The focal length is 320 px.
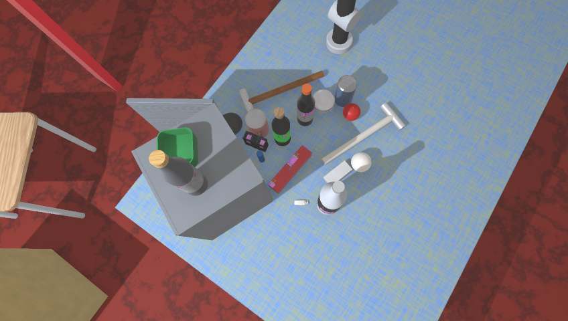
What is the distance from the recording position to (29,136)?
137.8 centimetres

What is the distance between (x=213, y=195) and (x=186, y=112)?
0.924ft

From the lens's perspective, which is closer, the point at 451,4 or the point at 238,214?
the point at 238,214

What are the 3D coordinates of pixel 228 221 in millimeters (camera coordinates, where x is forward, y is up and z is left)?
(950, -181, 167)

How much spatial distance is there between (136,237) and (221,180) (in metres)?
1.153

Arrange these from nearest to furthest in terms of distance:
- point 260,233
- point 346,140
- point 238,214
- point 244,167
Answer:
1. point 244,167
2. point 238,214
3. point 260,233
4. point 346,140

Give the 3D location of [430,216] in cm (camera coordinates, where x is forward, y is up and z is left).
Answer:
(106.6, -18.8, -49.1)

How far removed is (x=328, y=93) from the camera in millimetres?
1169

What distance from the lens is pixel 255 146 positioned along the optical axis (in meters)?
1.135

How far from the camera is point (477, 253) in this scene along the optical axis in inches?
63.06

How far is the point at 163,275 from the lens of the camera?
163.3cm

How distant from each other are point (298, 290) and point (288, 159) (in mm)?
440

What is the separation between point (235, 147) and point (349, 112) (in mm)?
488

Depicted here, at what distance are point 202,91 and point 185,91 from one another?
10.3 cm

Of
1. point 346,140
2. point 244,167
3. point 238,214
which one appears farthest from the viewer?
point 346,140

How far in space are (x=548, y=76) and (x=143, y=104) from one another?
1.423 meters

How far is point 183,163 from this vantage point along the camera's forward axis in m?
0.646

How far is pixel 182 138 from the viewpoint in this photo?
828 millimetres

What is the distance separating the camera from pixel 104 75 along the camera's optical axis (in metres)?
1.782

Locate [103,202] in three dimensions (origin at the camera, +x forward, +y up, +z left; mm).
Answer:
(1754, -231, 996)

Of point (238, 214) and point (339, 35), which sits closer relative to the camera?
point (238, 214)

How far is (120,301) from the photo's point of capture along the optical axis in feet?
5.274

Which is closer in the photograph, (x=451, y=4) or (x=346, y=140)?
(x=346, y=140)
